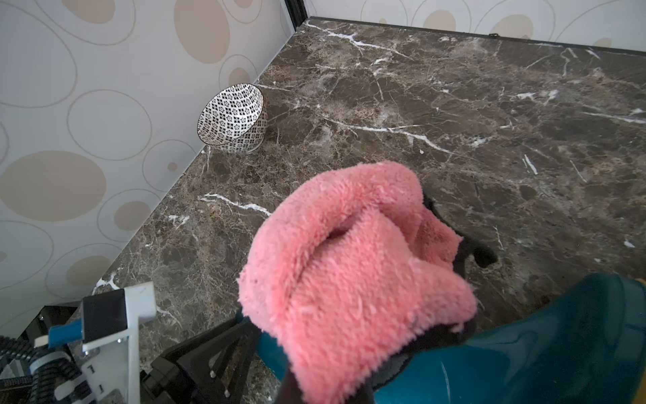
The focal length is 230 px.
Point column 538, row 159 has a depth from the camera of 0.26 meters.
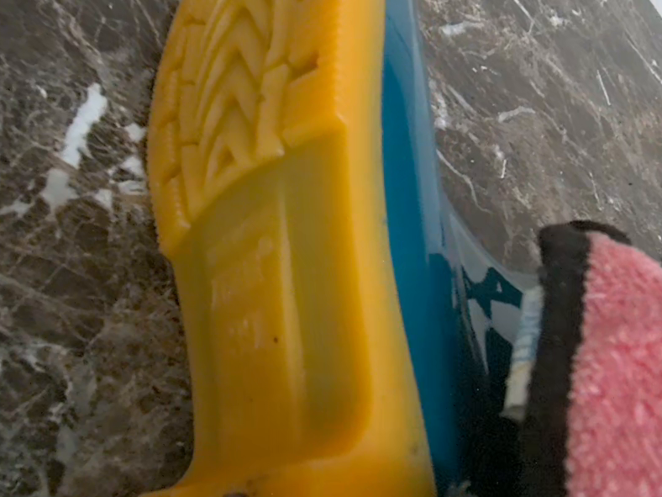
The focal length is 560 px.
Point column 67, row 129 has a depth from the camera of 0.16 meters.
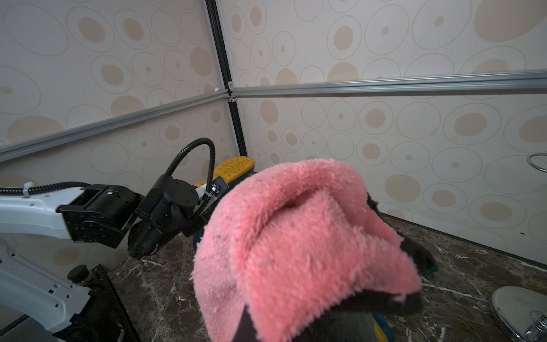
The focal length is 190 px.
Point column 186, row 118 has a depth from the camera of 0.82 meters.
